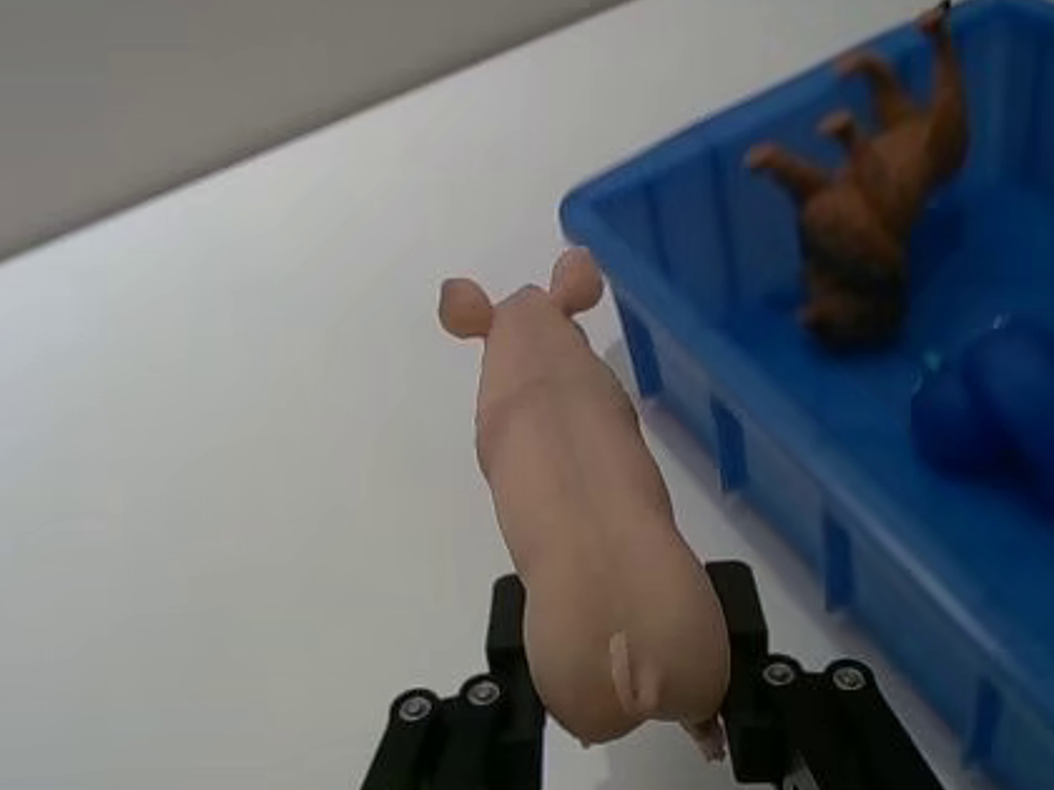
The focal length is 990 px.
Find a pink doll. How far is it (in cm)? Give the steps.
Pixel: (585, 517)
Edge pixels: (503, 540), (668, 497)
Apparent span = √((668 − 503)² + (540 − 497)²) = 171 px
Physical span ≈ 2.7 cm
Distance = focal length × physical span ÷ apparent span = 990 × 2.7 ÷ 171 = 15.6 cm
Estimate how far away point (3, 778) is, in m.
0.238
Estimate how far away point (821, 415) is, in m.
0.287
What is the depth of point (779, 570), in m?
0.261
